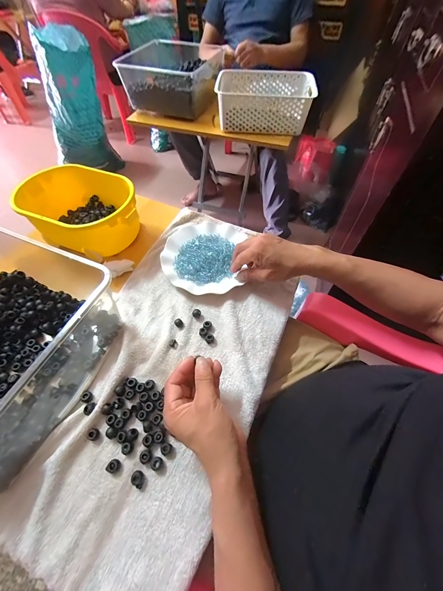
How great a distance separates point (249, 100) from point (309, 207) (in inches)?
27.85

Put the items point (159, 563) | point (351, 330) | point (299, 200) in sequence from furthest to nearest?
point (299, 200) → point (351, 330) → point (159, 563)

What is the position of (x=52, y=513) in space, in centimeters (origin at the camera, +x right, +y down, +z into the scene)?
(-20.6, 26.6, 30.0)

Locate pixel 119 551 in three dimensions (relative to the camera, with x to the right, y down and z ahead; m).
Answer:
(-0.116, 0.291, 0.280)

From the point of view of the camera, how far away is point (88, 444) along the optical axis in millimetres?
333

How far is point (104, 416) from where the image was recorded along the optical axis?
13.92 inches

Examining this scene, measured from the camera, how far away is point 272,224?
52.47 inches

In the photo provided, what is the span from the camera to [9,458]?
0.958 ft

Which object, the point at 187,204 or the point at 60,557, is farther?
the point at 187,204

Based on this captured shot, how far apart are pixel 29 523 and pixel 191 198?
54.16 inches

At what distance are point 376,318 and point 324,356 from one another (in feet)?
0.43

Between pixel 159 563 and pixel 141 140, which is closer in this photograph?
pixel 159 563

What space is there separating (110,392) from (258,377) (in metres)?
0.22

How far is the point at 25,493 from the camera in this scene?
1.028ft

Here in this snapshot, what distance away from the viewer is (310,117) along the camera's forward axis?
148.3 centimetres

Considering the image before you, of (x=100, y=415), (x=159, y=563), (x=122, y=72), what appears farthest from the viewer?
(x=122, y=72)

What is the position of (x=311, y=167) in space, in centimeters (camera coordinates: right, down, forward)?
(50.6, -71.7, 137.8)

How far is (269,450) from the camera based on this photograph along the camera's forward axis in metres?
0.35

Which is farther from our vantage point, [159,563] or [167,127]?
[167,127]

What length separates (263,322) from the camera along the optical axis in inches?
17.13

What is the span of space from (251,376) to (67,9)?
2.06 m

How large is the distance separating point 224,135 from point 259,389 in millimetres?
839

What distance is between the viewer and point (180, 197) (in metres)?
1.44
